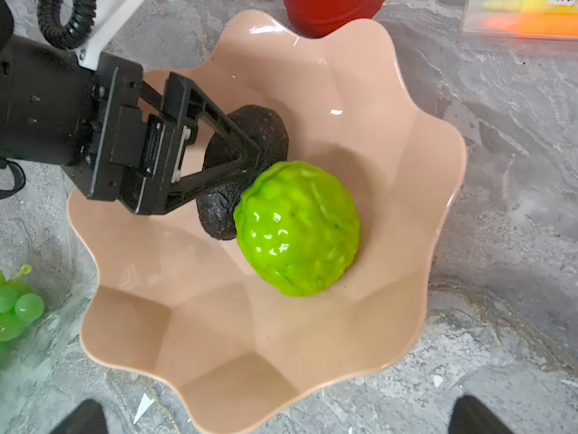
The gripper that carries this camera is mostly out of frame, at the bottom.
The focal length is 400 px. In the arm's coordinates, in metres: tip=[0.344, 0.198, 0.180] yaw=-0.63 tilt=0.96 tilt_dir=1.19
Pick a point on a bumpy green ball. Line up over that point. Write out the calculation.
Bumpy green ball: pixel (295, 228)
Where the gripper would land: (359, 405)
Gap right in the picture ≈ -0.016 m
Gap up in the picture ≈ 0.082 m
Picture right, in the arm's axes = (cos(yaw), sin(yaw)) = (cos(-0.63), sin(-0.63)) = (0.808, -0.589)
Picture up, in the arm's axes = (-sin(yaw), cos(yaw)) = (0.589, 0.808)
Move = gap right · picture right + gap up · picture up = -0.016 · (0.808, -0.589) + 0.082 · (0.589, 0.808) = (0.035, 0.076) m
New position = tip + move = (0.344, 0.198) + (0.035, 0.076) = (0.379, 0.274) m
Length of the move = √(0.035² + 0.076²) = 0.084 m
Lined up before moving (within 0.02 m)? 0.084 ≥ 0.02, so no
